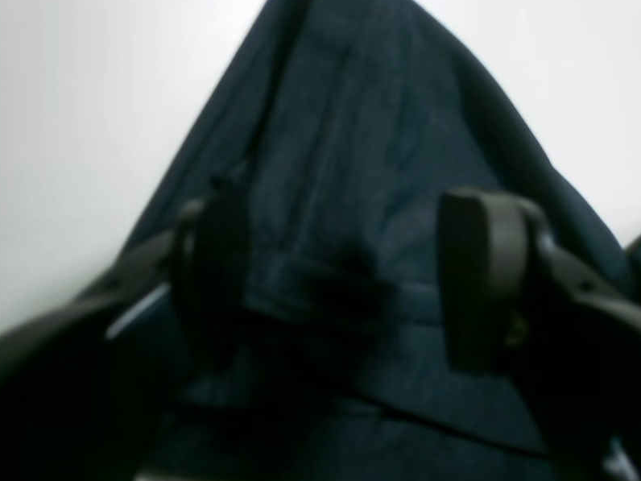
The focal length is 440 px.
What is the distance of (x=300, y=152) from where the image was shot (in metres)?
0.131

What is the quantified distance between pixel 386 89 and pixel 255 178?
55 millimetres

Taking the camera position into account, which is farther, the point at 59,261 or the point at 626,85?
the point at 626,85

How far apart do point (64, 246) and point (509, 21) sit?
0.593 feet

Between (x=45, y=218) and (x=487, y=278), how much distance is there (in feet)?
0.351

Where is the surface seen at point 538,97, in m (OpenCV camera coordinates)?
(0.096, -0.063, 0.188)

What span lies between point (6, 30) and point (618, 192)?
25.8cm

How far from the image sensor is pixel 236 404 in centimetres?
12.6

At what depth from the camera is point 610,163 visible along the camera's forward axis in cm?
21.6

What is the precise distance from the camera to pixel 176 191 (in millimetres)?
127

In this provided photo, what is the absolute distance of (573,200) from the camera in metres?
0.202

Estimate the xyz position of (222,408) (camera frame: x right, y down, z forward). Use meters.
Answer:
(-0.027, 0.048, 0.125)

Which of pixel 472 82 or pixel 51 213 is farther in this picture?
pixel 472 82

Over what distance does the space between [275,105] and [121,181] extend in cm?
4.8

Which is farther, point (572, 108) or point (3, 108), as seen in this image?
point (572, 108)

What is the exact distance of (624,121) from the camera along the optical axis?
21.7 centimetres

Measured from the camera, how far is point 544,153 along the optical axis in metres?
0.191

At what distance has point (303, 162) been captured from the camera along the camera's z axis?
131 mm

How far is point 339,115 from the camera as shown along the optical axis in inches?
5.45

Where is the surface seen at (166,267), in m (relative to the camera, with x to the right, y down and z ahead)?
(-0.028, 0.005, 0.081)

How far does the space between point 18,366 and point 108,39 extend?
9.2cm
